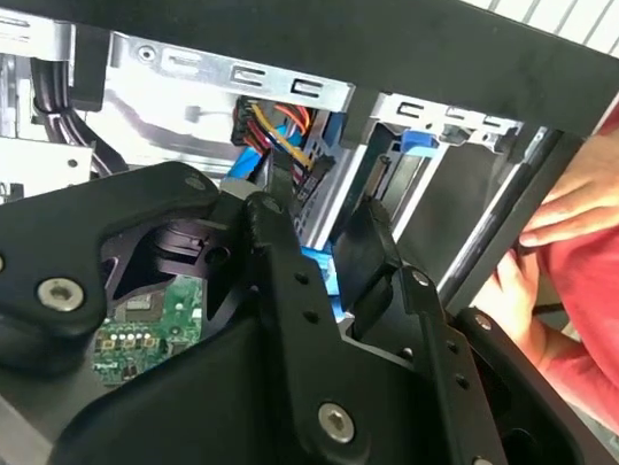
1. What distance is the spot at (573, 233) from the camera at? Use a full sentence.
The spot at (573, 233) has a depth from the camera of 0.467m.
2. Who's closer to the camera, the spot at (374, 450) or the spot at (411, 315)? Use a full sentence.
Of the spot at (374, 450) and the spot at (411, 315), nearest the camera position is the spot at (374, 450).
3. Estimate, in the real 3D scene, the distance from the spot at (573, 233) to the spot at (503, 163). Use a full sentence.
The spot at (573, 233) and the spot at (503, 163) are 0.285m apart.
4. the spot at (503, 163) further from lens than the spot at (315, 363)
Answer yes or no.
yes
5. depth from camera for the spot at (256, 107)
Use a full sentence.
The z-distance from the camera to the spot at (256, 107) is 0.188m.
6. Looking at this photo, what's the depth of the spot at (226, 294)? Use a full sentence.
The spot at (226, 294) sits 0.112m from the camera.
